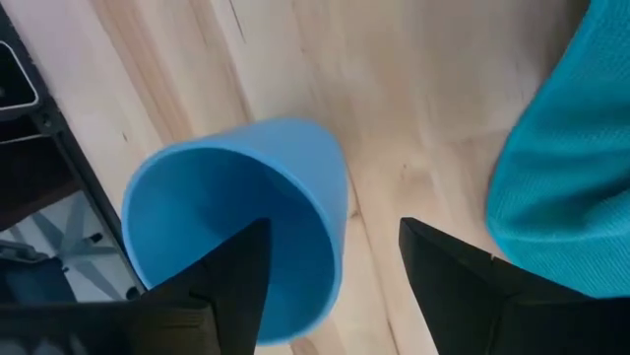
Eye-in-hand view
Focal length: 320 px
In the camera's view, would moving the gripper a little to the right bring it sideways nearer to the blue cup @ (243, 192)? Answer: no
In the camera image, does the blue cup @ (243, 192) fail to be on the gripper's left? Answer: no
